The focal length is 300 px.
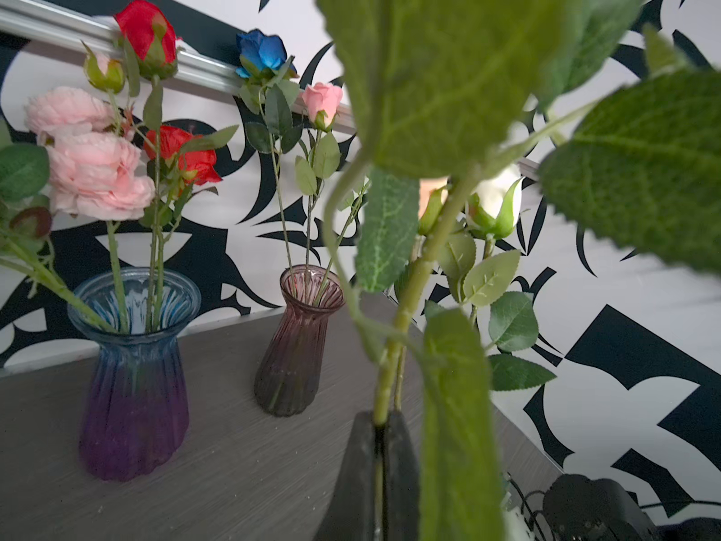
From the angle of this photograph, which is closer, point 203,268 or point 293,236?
point 203,268

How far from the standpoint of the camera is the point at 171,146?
1.133ft

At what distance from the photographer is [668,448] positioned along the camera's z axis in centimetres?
51.1

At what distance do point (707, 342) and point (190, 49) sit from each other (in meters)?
0.86

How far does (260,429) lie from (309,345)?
5.77 inches

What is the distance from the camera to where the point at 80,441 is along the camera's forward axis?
362 mm

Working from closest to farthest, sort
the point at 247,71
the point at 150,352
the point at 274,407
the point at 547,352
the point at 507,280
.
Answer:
the point at 507,280, the point at 150,352, the point at 247,71, the point at 274,407, the point at 547,352

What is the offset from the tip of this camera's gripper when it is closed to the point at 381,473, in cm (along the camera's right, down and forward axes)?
(0.1, 0.0, -1.9)

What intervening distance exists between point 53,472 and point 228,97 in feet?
1.57

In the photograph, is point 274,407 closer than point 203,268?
Yes

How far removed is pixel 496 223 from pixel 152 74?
36.2cm

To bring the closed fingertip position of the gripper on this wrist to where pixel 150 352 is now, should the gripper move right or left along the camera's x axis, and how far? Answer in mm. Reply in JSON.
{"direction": "left", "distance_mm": 209}

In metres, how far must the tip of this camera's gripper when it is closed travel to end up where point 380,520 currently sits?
0.03

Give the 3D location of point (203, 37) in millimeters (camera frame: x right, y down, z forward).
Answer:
(-199, -276, 383)

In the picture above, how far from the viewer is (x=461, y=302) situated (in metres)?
0.23

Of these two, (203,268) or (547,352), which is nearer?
(203,268)

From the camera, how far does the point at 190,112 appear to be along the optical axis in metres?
0.43

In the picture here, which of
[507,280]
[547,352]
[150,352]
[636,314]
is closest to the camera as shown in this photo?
[507,280]

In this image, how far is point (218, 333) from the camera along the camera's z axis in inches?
23.23

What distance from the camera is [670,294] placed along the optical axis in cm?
48.6

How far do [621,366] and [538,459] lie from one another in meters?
0.23

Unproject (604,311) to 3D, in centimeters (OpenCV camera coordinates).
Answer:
(46.9, 7.3, 55.8)

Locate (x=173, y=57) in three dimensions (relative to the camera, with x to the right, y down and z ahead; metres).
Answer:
(-0.193, -0.208, 0.317)

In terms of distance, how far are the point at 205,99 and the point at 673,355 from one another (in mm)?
838

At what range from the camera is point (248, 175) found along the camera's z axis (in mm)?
525

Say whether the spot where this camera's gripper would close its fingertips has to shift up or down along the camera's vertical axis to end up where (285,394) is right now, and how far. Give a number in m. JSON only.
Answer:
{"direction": "down", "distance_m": 0.129}

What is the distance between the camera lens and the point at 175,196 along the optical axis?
1.192 ft
